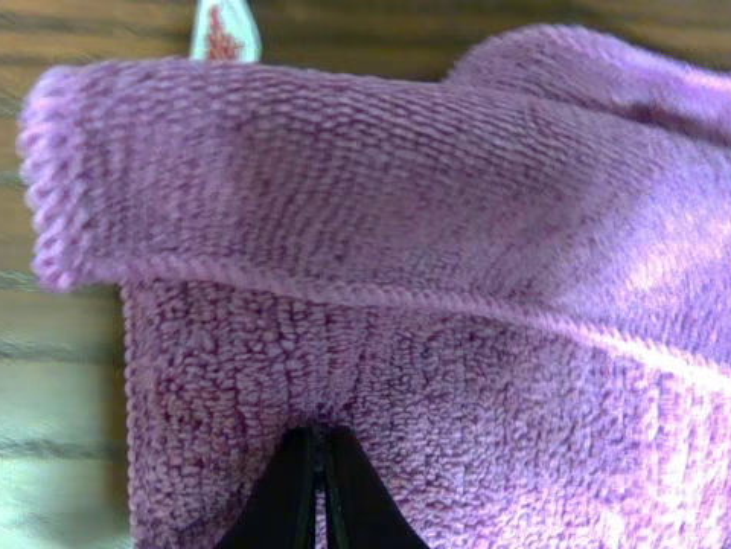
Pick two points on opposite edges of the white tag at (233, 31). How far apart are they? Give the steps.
True size ≈ 1.1 cm
Edge pixels: (192, 31), (258, 31)
Apparent size = 258 − 192 = 66 px
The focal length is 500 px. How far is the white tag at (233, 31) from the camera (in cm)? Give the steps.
Depth = focal length × true size ÷ apparent size = 500 × 1.1 ÷ 66 = 8.3 cm
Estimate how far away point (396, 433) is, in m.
0.091
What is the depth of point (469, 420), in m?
0.092
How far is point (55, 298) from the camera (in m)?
0.086
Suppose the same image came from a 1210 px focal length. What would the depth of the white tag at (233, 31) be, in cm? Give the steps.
Depth = focal length × true size ÷ apparent size = 1210 × 1.1 ÷ 66 = 20.2 cm
